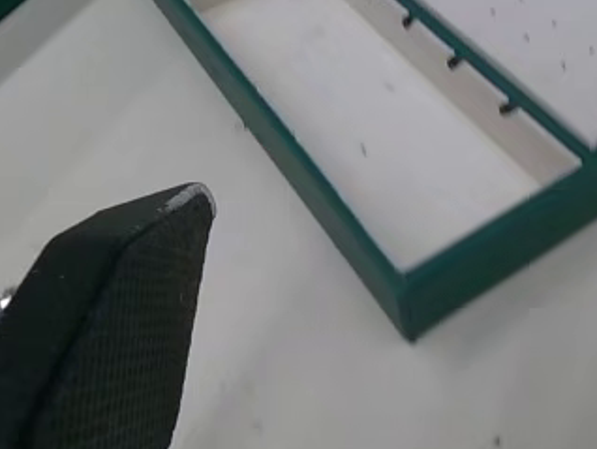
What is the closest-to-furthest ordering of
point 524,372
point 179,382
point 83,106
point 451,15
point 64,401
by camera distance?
point 64,401 < point 179,382 < point 524,372 < point 451,15 < point 83,106

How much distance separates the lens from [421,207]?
0.19 m

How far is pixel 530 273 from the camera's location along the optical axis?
17.5cm

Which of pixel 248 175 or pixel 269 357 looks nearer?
pixel 269 357

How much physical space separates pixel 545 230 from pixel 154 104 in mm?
128

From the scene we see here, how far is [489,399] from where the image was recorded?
0.520ft

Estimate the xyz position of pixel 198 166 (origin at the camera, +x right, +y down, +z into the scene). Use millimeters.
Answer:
(-28, -17, 216)

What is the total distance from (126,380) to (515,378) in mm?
107

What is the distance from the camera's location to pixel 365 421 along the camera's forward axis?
6.38 inches

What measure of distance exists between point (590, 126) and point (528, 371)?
60mm

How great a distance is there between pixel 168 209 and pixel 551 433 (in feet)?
0.33

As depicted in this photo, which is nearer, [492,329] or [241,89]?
[492,329]

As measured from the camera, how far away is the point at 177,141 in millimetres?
223

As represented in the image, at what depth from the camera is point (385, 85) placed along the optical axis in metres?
0.22

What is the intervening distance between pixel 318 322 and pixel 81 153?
0.313 ft

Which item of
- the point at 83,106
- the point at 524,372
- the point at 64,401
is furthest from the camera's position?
the point at 83,106

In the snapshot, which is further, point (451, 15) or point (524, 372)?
point (451, 15)

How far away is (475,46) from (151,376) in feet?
0.47

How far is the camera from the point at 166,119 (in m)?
0.23

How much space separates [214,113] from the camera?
0.747 feet

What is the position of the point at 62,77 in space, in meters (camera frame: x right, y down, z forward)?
(-0.076, -0.048, 0.250)

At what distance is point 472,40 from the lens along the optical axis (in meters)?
0.20

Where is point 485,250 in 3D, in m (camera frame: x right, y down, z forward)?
(0.041, 0.006, 0.161)
